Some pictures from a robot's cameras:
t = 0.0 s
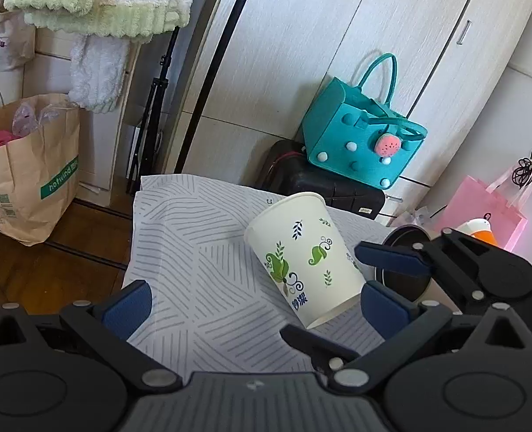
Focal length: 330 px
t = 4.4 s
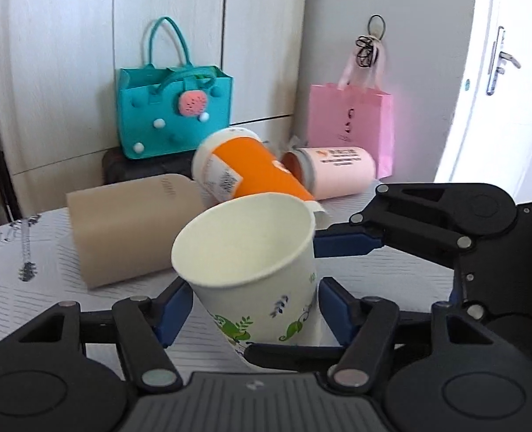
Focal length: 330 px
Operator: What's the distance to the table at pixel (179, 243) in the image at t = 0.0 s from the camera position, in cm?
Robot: About 22.7 cm.
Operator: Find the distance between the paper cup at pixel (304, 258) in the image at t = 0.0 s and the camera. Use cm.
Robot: 20.4 cm from the camera.
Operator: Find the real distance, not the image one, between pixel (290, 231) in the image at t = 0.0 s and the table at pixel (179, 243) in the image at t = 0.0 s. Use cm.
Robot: About 8.0 cm apart.
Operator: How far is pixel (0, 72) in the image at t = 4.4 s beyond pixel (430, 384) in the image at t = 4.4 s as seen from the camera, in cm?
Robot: by 49.3 cm
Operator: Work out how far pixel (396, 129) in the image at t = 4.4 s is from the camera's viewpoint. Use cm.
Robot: 89.1 cm.
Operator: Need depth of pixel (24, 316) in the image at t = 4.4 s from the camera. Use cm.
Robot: About 19.0 cm from the camera.
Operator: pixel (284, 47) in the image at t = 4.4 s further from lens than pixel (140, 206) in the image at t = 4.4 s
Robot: Yes.
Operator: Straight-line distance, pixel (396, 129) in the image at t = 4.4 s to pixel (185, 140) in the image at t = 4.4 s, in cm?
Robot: Somewhere around 60.0 cm.
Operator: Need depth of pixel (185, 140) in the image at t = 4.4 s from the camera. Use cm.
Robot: That's 80.2 cm.
